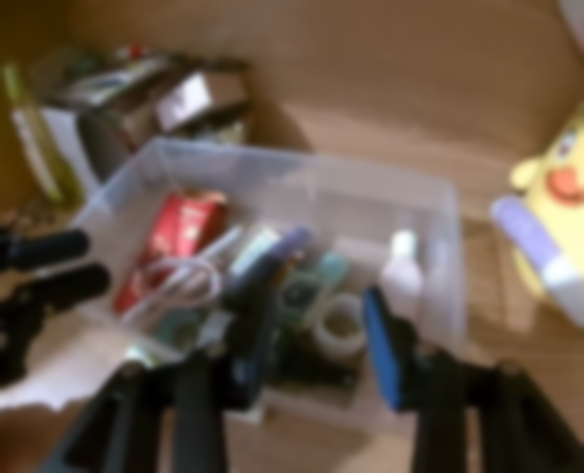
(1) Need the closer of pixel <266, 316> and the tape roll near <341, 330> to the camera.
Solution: Pixel <266, 316>.
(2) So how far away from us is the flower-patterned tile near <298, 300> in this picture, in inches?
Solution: Around 6.9in.
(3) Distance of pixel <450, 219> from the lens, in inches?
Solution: Around 6.2in.
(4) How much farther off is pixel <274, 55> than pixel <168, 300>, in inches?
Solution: Around 2.2in.
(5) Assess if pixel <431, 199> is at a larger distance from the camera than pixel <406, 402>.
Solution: Yep.
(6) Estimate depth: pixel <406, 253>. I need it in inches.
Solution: Around 8.1in.
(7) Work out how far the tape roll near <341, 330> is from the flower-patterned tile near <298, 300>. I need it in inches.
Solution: Around 1.4in.
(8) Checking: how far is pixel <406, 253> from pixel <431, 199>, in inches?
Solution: Around 1.8in.
